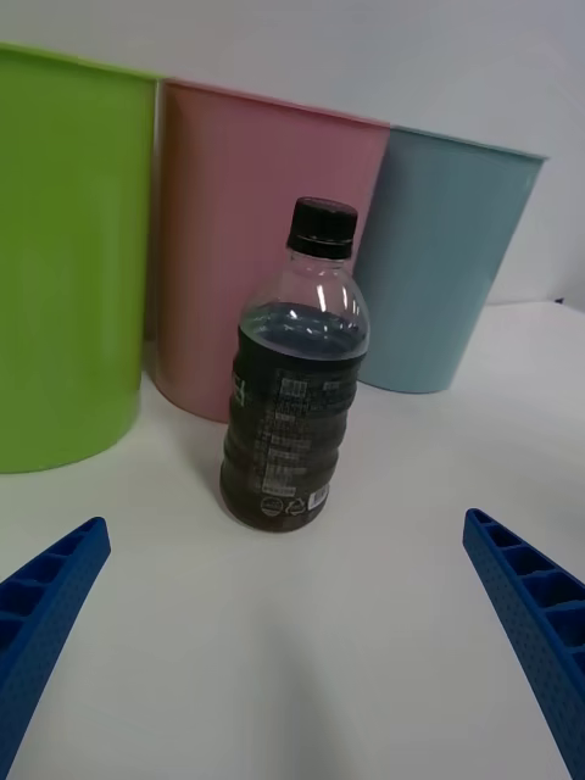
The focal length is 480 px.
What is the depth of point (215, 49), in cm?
37.8
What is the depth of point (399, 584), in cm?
26.4
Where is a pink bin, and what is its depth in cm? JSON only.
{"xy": [230, 185], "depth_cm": 28.7}
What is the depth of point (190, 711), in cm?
19.0
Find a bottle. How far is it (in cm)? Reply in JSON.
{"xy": [297, 361], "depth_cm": 22.6}
